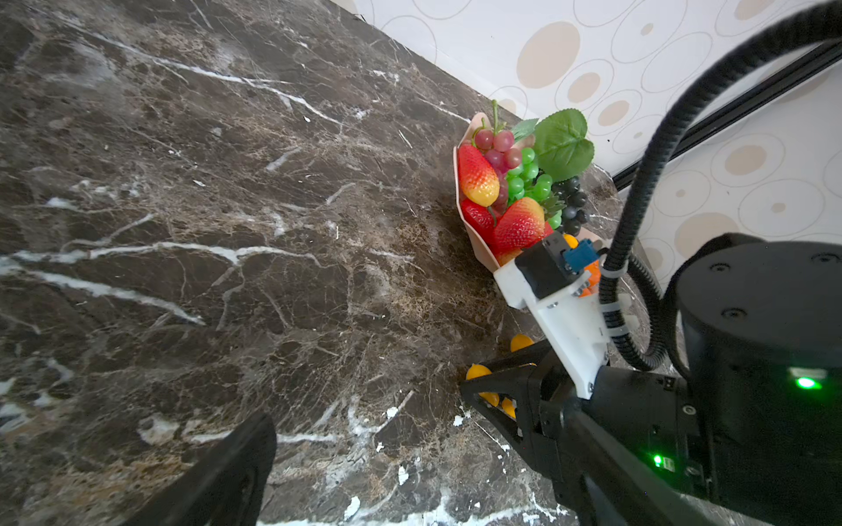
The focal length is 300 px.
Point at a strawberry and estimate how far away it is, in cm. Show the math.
Position in the image: (478, 176)
Edges: (457, 153), (494, 202)
Apparent size = √((494 - 457)² + (202 - 153)²) = 61 px
Real size ≈ 5.6 cm
Depth = focal length × real size / apparent size = 300 × 5.6 / 61 = 27.5 cm
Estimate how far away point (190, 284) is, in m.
0.189
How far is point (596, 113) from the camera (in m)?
0.625
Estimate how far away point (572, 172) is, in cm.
35.8
